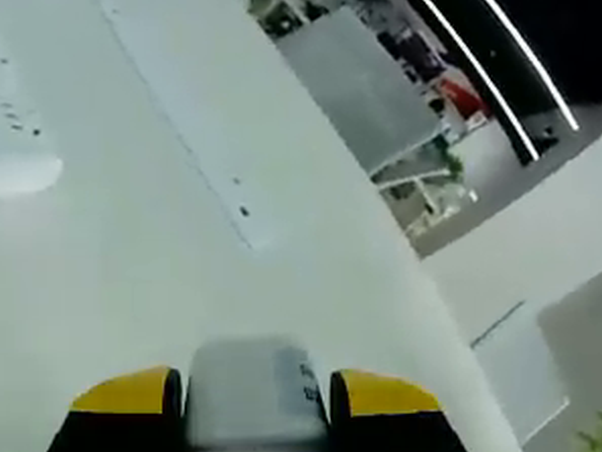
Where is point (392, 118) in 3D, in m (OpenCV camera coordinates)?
(0.236, -0.269, 1.047)

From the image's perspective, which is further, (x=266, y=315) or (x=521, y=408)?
(x=521, y=408)

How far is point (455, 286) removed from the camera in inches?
92.83

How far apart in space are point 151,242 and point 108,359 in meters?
0.084

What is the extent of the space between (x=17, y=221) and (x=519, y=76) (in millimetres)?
4283

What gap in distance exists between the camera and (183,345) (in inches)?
8.40

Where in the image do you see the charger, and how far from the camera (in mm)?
(258, 396), 97 mm

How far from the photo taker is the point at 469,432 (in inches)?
22.69

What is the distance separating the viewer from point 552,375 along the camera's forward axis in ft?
3.484

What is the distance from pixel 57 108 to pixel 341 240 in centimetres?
38.3

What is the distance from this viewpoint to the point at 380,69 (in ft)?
3.488

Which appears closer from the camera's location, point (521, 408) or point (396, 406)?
point (396, 406)

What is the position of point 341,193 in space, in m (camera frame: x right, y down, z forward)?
(0.063, -0.050, 0.660)

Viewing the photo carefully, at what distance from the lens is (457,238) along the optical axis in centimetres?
235.7

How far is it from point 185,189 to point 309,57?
928 millimetres

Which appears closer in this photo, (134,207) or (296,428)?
(296,428)

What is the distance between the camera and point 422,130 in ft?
3.357

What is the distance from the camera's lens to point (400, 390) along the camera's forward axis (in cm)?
10.1
